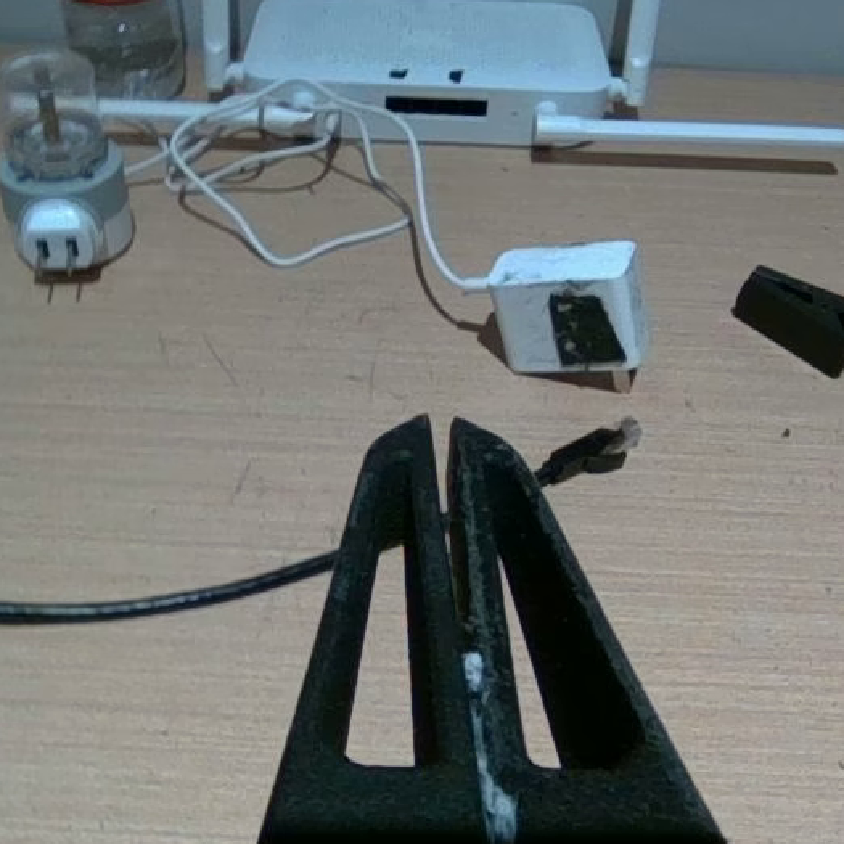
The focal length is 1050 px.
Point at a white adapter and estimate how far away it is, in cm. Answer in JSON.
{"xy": [566, 286], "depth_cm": 41.7}
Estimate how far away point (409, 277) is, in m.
0.491
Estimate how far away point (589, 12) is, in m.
0.649
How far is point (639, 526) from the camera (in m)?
0.387
